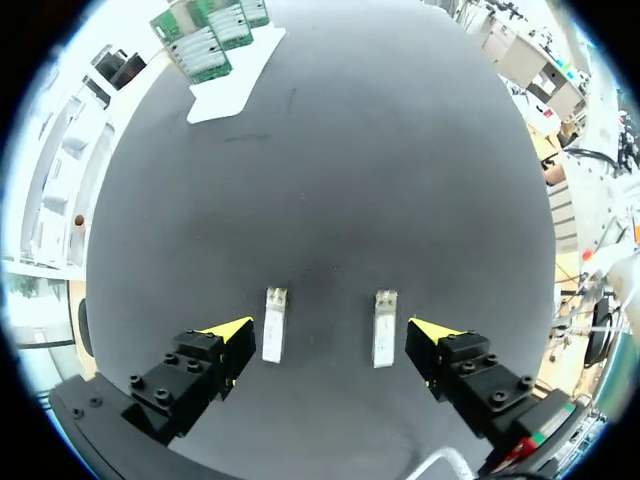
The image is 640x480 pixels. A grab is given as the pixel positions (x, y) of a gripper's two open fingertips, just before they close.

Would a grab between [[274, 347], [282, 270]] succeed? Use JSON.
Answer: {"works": false, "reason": "finger_hits_object"}

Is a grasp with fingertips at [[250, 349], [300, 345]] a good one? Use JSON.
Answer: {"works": true}

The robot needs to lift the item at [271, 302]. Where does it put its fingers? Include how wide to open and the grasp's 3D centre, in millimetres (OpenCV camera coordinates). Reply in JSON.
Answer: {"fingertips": [[253, 321], [300, 330]], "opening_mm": 37, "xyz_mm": [-40, 61, 146]}

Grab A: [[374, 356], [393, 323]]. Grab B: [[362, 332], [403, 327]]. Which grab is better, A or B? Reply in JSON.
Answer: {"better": "B", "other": "too_narrow"}

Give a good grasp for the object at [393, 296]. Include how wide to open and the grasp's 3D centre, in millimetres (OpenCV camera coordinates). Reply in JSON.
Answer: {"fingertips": [[359, 331], [405, 328]], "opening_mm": 36, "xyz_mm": [40, 64, 144]}

